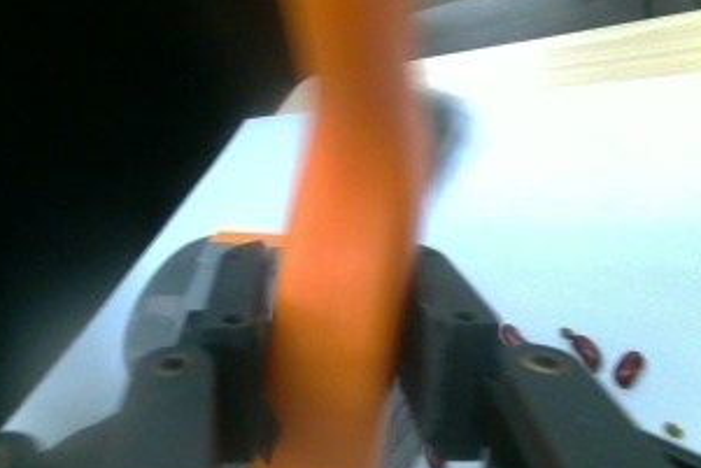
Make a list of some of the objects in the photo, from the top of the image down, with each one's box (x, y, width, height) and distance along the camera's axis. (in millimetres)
- red kidney bean: [501, 324, 25, 23], 244 mm
- red kidney bean: [571, 335, 32, 38], 221 mm
- red kidney bean: [615, 352, 30, 37], 208 mm

